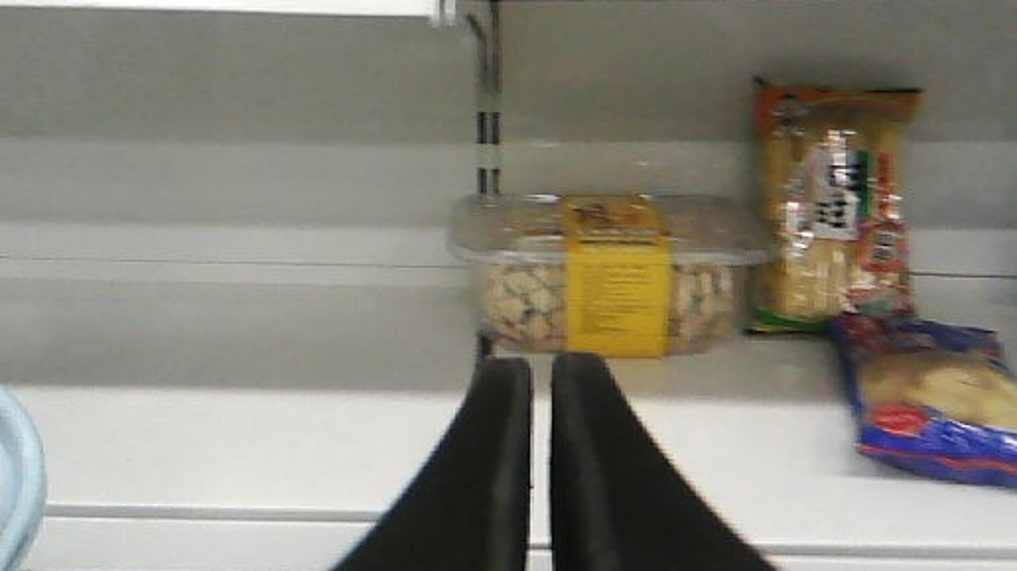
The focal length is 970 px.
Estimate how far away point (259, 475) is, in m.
0.566
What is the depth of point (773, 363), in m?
0.717
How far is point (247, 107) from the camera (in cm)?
82.3
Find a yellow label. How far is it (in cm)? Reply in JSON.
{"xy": [617, 241], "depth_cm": 69.4}
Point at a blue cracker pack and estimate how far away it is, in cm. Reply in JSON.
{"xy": [941, 408], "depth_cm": 57.9}
